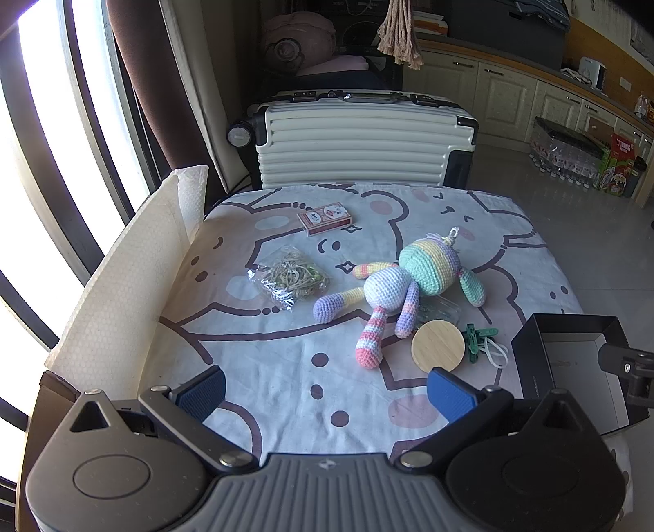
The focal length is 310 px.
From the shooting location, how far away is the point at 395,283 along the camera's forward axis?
38.4cm

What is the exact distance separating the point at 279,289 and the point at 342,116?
370 mm

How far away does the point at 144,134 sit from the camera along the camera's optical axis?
49.0cm

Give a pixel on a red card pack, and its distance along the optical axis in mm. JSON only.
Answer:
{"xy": [325, 219], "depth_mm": 542}

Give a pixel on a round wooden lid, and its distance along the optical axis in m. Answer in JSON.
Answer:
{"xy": [438, 347], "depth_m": 0.355}

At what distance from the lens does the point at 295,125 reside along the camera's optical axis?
1.761ft

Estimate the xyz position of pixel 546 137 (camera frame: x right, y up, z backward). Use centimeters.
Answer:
(104.7, 77.0, -101.2)

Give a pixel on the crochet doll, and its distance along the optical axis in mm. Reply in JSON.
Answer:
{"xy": [403, 282], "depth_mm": 386}

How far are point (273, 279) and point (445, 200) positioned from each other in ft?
1.341

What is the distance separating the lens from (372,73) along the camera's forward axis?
0.629 meters

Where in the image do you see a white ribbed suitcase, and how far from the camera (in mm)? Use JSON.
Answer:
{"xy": [360, 143], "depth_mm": 569}

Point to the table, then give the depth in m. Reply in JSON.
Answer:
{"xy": [286, 368], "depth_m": 0.375}

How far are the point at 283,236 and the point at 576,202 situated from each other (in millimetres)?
1313

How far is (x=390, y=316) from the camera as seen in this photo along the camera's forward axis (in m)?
0.415

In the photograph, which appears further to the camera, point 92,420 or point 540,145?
point 540,145

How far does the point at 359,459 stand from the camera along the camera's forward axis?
6.1 centimetres

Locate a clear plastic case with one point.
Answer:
[444,309]

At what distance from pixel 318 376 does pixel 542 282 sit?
423mm

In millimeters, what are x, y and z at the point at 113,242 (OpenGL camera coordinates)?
(-406, 110, -475)

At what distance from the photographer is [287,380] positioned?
0.365 m

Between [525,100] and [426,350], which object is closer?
[426,350]

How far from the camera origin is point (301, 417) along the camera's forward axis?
1.095 feet
